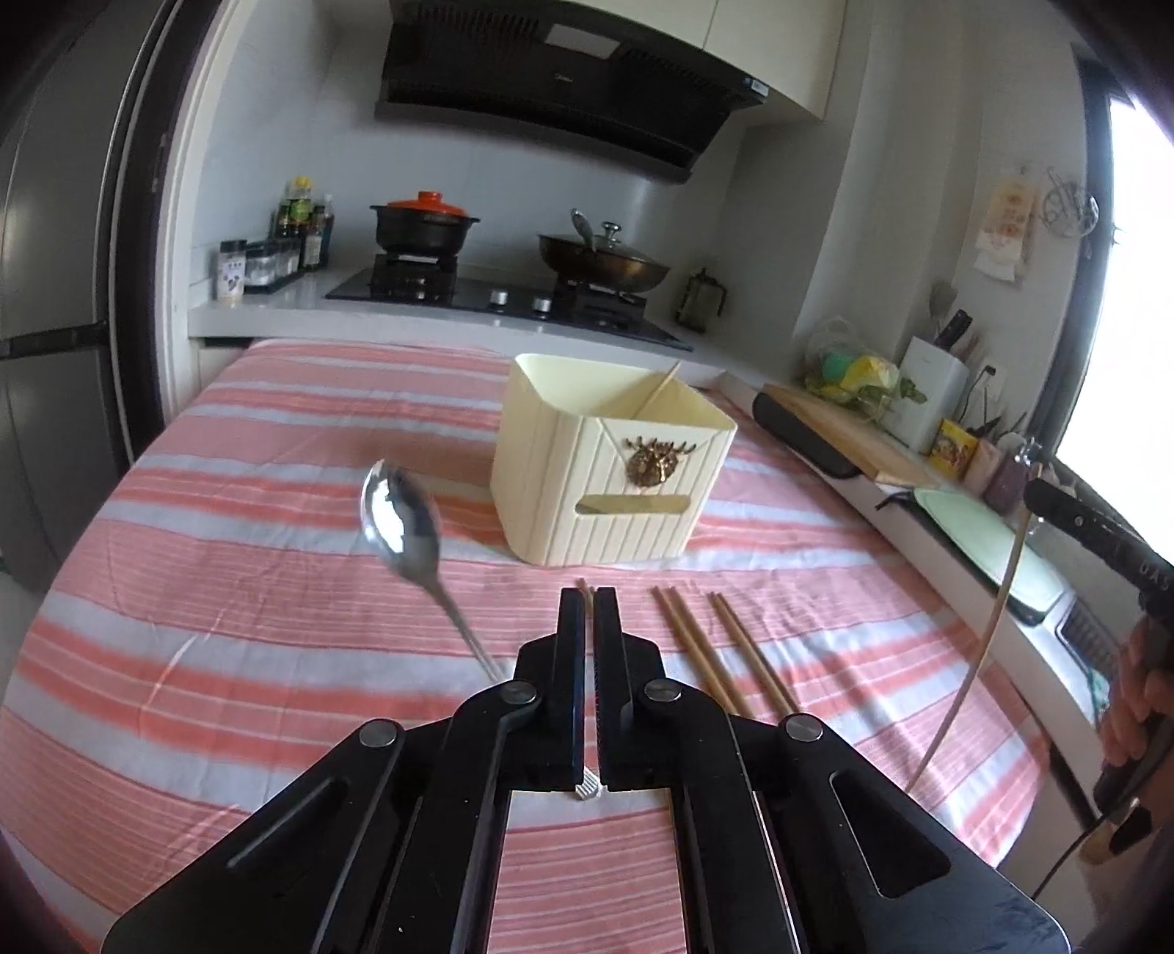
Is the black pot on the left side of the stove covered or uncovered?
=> The pot is covered with a lid.
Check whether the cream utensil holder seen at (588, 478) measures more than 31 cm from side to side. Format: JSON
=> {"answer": false}
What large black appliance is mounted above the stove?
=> A range hood
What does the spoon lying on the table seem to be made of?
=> The spoon seems to be made of shiny metal, probably stainless steel.
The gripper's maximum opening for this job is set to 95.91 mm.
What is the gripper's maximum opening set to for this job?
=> 95.91 mm
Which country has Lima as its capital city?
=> Lima is the capital city of Peru.
